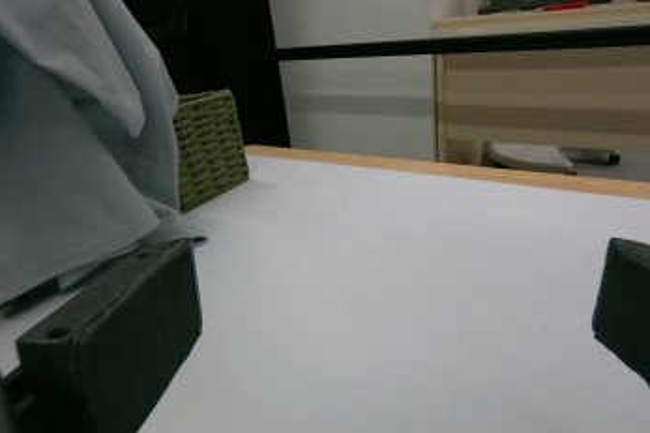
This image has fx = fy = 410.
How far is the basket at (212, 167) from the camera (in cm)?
49.4
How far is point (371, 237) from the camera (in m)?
0.385
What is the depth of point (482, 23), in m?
1.349
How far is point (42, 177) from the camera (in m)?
0.323
